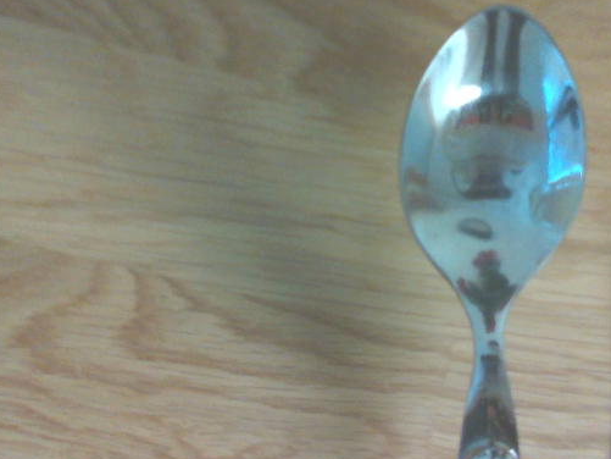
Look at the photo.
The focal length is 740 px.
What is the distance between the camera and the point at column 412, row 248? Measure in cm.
19 centimeters

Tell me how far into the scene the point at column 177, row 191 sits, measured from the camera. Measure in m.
0.18 meters

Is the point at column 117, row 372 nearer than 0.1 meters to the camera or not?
no

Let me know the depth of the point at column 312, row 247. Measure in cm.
18 centimeters

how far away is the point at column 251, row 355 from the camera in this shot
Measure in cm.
19 centimeters

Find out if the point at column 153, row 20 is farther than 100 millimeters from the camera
yes

